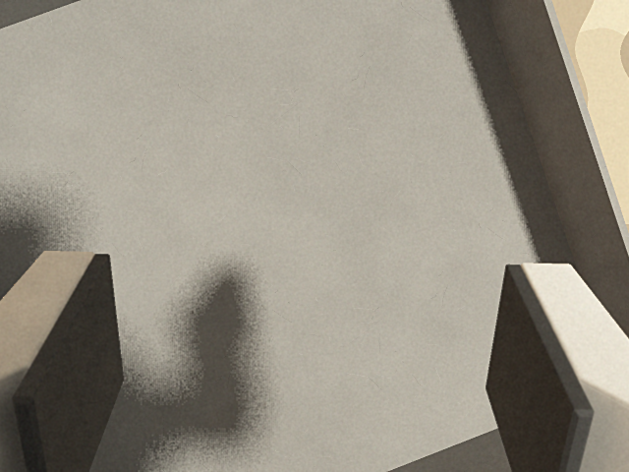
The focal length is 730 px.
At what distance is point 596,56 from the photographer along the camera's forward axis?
0.241m

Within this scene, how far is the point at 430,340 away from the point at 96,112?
0.424ft

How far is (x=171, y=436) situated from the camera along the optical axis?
0.238 metres

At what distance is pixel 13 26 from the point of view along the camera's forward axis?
0.738 ft

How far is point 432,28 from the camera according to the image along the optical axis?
234mm

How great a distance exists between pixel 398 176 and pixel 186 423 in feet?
0.345

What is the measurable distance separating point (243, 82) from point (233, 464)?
12.3cm

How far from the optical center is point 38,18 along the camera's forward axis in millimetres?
225

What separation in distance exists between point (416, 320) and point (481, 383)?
0.031m

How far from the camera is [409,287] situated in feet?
0.785

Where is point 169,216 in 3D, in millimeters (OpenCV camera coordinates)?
(-46, -6, 232)

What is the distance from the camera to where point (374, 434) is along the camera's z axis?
24.2cm

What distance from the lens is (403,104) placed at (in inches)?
9.24

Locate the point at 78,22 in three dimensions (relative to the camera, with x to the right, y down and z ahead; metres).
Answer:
(-0.073, -0.066, 0.226)
